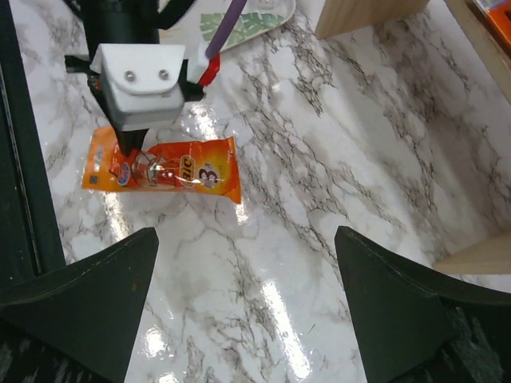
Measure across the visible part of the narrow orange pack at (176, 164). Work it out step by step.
Real span ≈ 16.8 cm
Edges: (88, 157), (237, 170)
Span in pixels = √((237 − 88)² + (170 − 157)²) = 150 px
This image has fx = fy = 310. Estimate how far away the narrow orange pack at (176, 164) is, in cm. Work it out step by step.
Depth = focal length × real span / span in pixels = 310 × 16.8 / 150 = 34.7 cm
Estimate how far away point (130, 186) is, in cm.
34.0
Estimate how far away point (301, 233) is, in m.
0.411
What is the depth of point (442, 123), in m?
0.473
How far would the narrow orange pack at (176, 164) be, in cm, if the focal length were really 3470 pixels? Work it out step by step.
Depth = focal length × real span / span in pixels = 3470 × 16.8 / 150 = 388.6 cm
